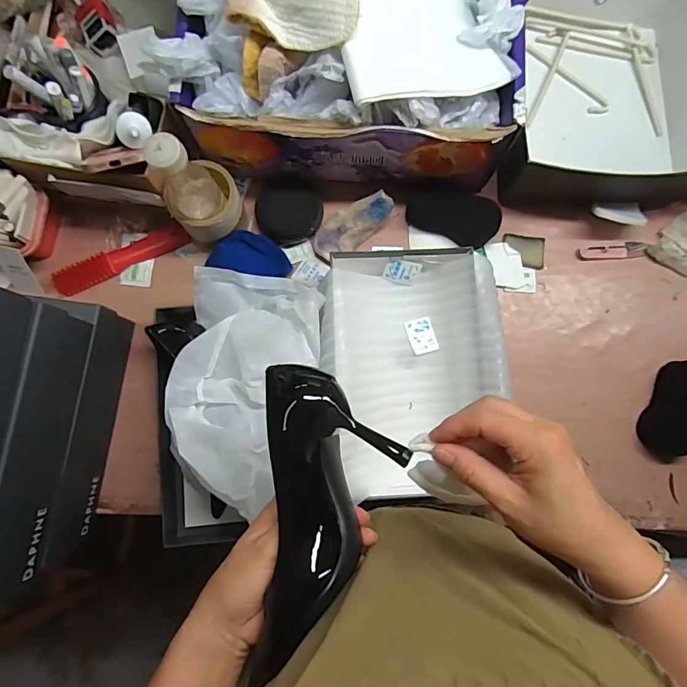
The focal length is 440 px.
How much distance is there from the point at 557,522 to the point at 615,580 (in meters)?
0.052

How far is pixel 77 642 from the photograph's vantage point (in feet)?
3.911

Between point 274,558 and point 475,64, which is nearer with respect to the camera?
point 274,558

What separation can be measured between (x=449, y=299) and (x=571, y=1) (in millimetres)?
488

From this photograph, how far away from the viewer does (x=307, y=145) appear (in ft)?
1.777

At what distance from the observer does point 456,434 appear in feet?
0.952

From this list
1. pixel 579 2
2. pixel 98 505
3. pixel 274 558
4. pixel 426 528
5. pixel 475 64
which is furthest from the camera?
pixel 579 2

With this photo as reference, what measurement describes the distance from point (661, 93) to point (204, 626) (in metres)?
0.870

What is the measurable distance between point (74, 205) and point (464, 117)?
51.7cm

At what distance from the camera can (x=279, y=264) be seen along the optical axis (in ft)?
2.034

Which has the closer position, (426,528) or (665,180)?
(426,528)

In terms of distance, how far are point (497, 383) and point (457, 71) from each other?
359 mm

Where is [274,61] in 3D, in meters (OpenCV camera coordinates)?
(-0.074, -0.305, 0.493)

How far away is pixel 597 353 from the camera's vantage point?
60.5 centimetres

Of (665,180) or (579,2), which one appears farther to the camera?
(579,2)

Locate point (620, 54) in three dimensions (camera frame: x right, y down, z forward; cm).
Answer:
(41.3, -43.0, 65.9)

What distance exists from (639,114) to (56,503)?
922 mm

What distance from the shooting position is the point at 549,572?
327mm

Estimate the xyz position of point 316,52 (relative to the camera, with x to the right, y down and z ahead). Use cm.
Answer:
(-2.8, -31.1, 48.5)

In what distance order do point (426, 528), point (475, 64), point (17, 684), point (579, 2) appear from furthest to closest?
point (17, 684), point (579, 2), point (475, 64), point (426, 528)

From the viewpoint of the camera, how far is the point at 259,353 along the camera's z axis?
518 mm

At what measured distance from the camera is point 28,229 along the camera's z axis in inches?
23.17

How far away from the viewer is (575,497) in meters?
0.257
